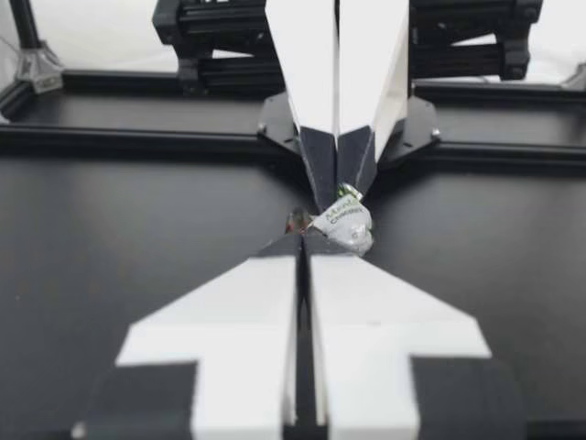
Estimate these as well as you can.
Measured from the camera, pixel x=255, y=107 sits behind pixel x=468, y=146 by 118 millimeters.
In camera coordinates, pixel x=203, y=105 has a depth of 740 millimeters.
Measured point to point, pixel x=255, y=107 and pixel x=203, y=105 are 67 millimeters apart.
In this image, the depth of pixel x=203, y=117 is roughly 714 millimeters.
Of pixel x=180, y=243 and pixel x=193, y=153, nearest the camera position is pixel x=180, y=243.
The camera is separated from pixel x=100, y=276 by 476 millimeters.
